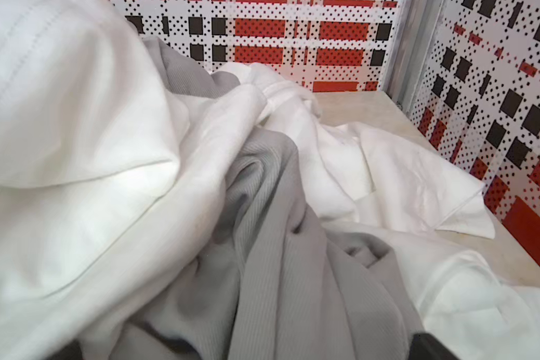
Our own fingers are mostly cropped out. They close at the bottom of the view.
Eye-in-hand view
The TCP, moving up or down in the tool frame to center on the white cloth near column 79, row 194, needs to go 27 mm up.
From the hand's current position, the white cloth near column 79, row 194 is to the left.
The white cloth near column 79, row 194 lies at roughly 113 mm from the camera.
